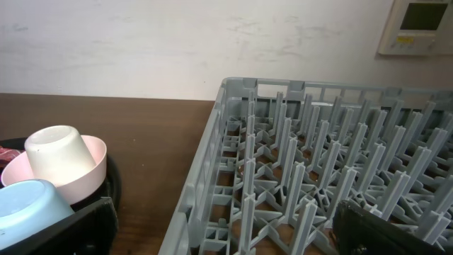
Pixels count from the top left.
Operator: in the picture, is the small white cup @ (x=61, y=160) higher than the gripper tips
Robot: Yes.
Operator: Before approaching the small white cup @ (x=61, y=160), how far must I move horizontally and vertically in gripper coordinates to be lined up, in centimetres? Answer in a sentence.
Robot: The in-plane displacement from the gripper axis to the small white cup @ (x=61, y=160) amounts to 21.2 cm to the left and 9.2 cm down.
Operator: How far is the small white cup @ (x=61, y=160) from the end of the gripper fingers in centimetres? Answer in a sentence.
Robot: The fingertips are 29.2 cm from the small white cup @ (x=61, y=160).
